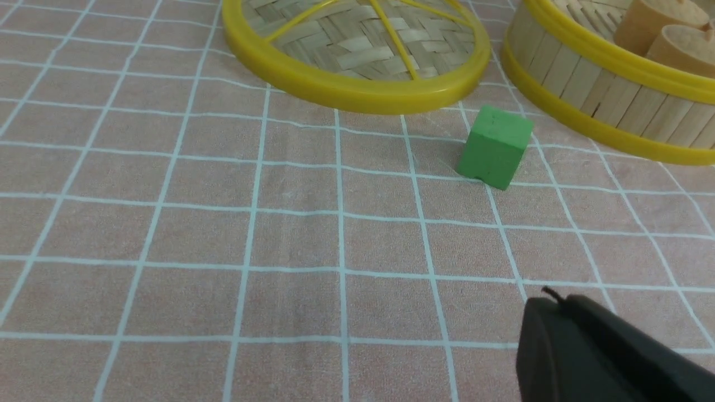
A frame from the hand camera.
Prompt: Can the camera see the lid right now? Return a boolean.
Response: true

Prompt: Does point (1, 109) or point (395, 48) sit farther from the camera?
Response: point (395, 48)

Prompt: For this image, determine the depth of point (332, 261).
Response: roughly 26.0 centimetres

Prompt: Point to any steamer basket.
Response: (603, 106)

